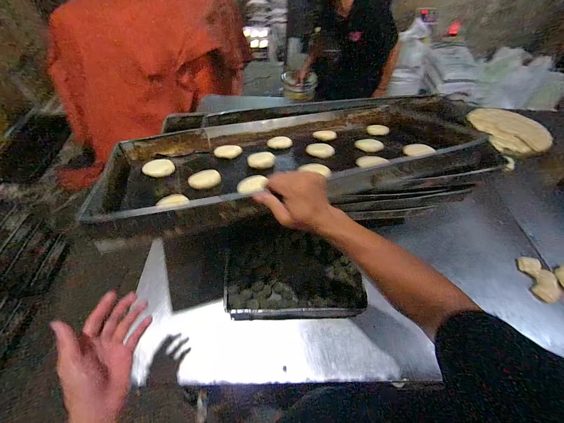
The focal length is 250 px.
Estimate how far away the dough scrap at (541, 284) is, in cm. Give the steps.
Edge pixels: (516, 266), (563, 266)
True span ≈ 13.6 cm
Span in pixels = 563 − 516 = 47 px
Depth = focal length × true span / span in pixels = 250 × 13.6 / 47 = 72.3 cm
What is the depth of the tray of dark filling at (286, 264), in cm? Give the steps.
Edge pixels: (223, 278), (362, 278)
True span ≈ 38.6 cm
Span in pixels = 362 − 223 = 139 px
Depth = focal length × true span / span in pixels = 250 × 38.6 / 139 = 69.4 cm
